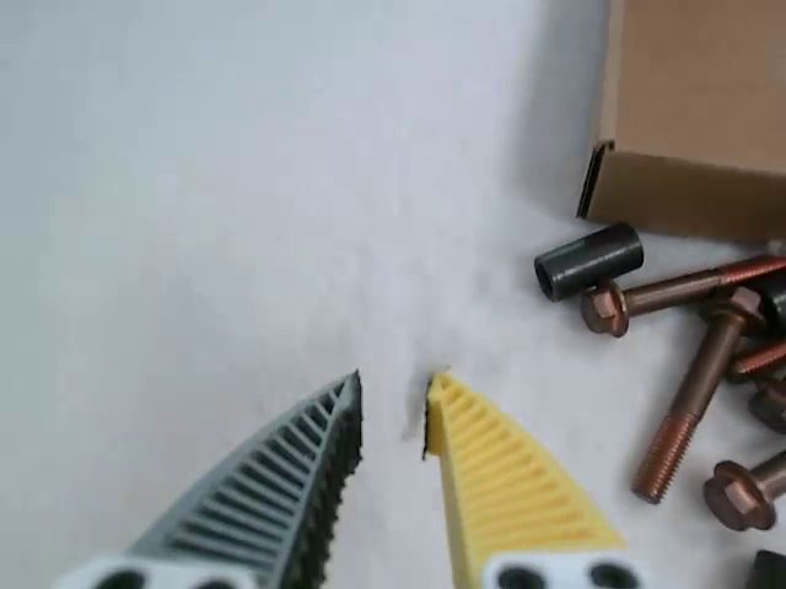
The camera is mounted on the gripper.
To fit around the sleeve near [588, 261], the fingers should spread 0.7 inches.
Of the sleeve near [588, 261] and the cardboard box near [699, 112], the lower depth value goes to the sleeve.
The bolts near [692, 393] sits 7.1 inches from the camera.
End to end, the sleeve near [588, 261] spans about 1.5 inches.
